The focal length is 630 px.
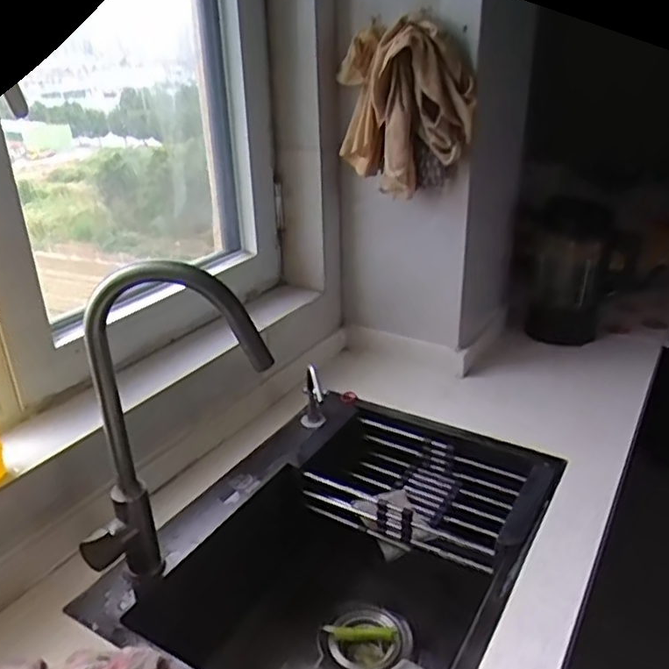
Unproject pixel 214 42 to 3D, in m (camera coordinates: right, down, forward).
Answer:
(-0.213, -0.517, 1.107)

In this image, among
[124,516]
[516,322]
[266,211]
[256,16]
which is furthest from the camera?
[516,322]

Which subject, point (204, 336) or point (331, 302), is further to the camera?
point (331, 302)

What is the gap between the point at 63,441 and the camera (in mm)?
822

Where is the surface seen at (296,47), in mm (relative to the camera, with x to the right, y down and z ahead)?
(-67, -508, 1109)

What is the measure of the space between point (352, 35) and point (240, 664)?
1.257m

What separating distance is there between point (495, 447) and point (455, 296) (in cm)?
30.6

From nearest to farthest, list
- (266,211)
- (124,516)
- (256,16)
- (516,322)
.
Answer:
(124,516) → (256,16) → (266,211) → (516,322)

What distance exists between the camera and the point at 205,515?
0.931m

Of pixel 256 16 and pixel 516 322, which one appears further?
pixel 516 322

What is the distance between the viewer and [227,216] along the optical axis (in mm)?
1247

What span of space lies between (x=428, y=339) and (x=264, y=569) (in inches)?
23.79

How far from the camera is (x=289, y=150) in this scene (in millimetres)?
1206

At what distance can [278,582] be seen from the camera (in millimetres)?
1349

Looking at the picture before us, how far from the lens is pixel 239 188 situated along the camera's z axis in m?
1.234

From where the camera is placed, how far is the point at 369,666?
0.993m

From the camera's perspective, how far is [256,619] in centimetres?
134.0

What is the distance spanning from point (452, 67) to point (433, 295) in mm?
438

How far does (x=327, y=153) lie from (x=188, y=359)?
46.8 centimetres

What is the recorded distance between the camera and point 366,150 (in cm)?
109.2

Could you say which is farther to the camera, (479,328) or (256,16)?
(479,328)

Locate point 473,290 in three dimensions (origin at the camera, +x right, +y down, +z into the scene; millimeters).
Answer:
(276, -87, 1251)

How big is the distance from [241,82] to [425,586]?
1.045 m
